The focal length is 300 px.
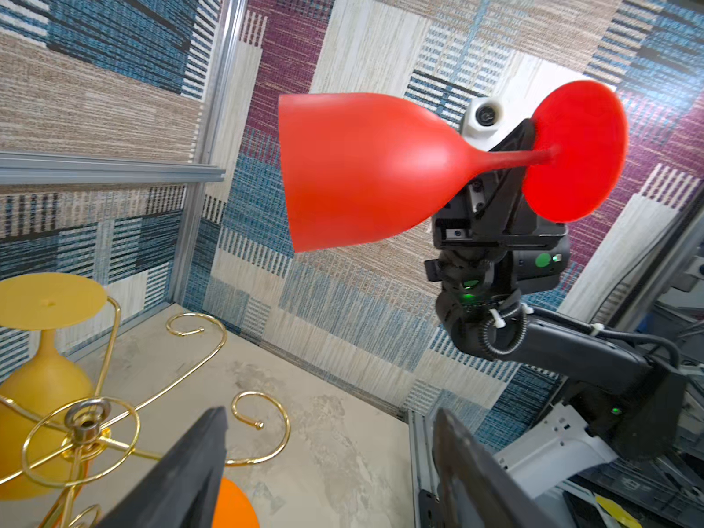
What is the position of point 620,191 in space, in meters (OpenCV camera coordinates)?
(0.534, -0.137, 0.636)

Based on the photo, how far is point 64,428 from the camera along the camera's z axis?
16.5 centimetres

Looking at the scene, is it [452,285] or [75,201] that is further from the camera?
[75,201]

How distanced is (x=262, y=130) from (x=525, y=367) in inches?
32.83

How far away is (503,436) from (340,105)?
3.055 ft

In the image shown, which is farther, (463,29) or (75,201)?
(463,29)

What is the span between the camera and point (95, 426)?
0.17m

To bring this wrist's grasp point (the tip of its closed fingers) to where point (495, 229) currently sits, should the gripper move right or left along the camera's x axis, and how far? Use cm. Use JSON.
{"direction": "right", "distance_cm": 12.4}

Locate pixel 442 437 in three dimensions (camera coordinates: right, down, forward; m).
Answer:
(0.027, 0.049, 0.094)

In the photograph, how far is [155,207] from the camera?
25.54 inches

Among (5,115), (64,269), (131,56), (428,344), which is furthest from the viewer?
(428,344)

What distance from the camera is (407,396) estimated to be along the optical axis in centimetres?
82.7

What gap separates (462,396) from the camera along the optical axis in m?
0.81

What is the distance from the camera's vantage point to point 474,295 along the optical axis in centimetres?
34.8

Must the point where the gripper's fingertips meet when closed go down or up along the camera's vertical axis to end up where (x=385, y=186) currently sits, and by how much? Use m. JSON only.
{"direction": "up", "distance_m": 0.083}

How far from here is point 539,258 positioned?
1.074 feet

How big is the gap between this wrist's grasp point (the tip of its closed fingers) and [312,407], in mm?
660

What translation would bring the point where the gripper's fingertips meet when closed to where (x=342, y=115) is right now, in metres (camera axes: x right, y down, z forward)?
(0.004, -0.113, 0.042)

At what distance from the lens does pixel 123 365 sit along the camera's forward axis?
0.58 metres

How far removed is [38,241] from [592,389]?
824 millimetres

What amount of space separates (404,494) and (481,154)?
0.65m

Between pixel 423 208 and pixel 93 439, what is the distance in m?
0.23

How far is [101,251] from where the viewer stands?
0.56 meters

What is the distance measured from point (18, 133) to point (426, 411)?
0.96 meters

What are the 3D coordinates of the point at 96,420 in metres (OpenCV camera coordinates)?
(-0.158, 0.091, 0.172)

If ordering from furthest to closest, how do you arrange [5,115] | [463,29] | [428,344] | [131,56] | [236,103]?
[428,344]
[236,103]
[463,29]
[131,56]
[5,115]

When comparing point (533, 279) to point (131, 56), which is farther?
point (131, 56)
